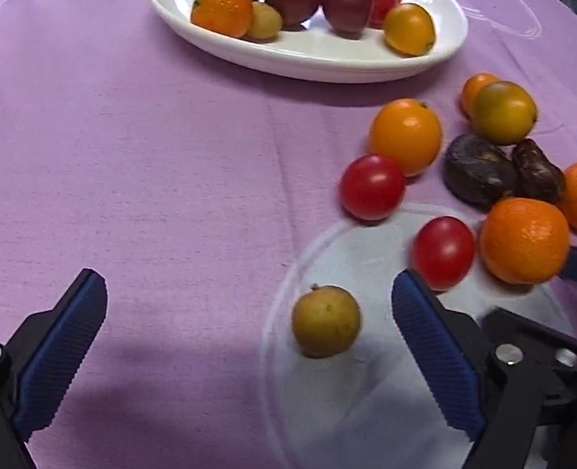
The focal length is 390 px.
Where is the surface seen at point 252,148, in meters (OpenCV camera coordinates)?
(-0.018, -0.044, 0.195)

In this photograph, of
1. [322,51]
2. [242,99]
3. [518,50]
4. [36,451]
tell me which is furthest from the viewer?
[518,50]

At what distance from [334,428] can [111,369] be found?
0.281ft

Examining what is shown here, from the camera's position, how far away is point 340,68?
0.192 metres

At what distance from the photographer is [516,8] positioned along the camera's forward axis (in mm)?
341

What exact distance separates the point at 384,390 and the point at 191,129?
0.158 meters

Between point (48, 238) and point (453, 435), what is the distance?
0.634 feet

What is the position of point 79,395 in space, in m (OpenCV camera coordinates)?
(-0.076, 0.065, 0.123)

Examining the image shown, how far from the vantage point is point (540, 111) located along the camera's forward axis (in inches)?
9.84

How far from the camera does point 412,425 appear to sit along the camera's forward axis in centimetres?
13.3

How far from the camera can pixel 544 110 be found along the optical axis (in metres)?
0.251

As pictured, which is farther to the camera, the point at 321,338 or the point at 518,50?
the point at 518,50

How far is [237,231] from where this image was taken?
0.170 meters

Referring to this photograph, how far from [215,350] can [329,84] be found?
0.566 ft

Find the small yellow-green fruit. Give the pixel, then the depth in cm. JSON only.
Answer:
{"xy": [325, 320], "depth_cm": 13.0}

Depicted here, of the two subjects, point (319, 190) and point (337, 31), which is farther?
point (337, 31)

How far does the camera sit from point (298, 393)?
137 millimetres

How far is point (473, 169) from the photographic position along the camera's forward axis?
0.590 feet
